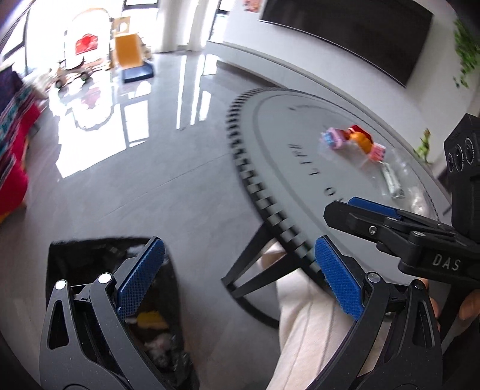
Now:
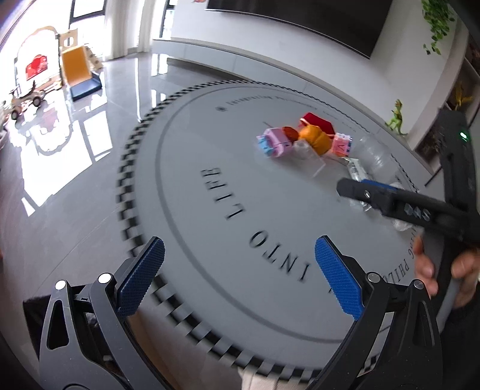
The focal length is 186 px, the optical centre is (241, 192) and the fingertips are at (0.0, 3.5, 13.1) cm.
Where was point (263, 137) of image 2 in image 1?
[327, 133]
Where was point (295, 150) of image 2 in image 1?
[348, 146]
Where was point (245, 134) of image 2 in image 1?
[311, 130]
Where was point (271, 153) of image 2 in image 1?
[332, 145]
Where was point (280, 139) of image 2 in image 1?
[340, 136]
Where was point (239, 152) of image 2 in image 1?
[310, 139]
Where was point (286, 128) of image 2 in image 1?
[341, 130]
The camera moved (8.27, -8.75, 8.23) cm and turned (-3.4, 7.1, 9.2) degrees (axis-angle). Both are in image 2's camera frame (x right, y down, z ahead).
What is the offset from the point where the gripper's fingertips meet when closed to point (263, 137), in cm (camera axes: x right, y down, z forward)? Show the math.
Match in image 1: (327, 133)
Lens distortion: too large to triangulate
Estimated depth ≈ 28.4 cm
Right of the camera ≈ 3.5 cm
Down from the camera ≈ -8.7 cm
From the fingertips = (right, down, depth) - fingertips = (3.5, -8.7, 28.4) - (0.0, 3.5, 13.1) = (3.5, -12.2, 15.3) cm
Would the fingertips close on that exact spot? no
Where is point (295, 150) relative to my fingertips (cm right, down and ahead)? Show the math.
Match in image 1: (348, 146)
Lens distortion: too large to triangulate
Estimated depth ≈ 28.0 cm
Right of the camera ≈ 8.5 cm
Down from the camera ≈ -6.6 cm
From the fingertips = (right, down, depth) - fingertips = (8.5, -6.6, 28.0) - (0.0, 3.5, 13.1) = (8.5, -10.1, 14.9) cm
Would the fingertips close on that exact spot? no
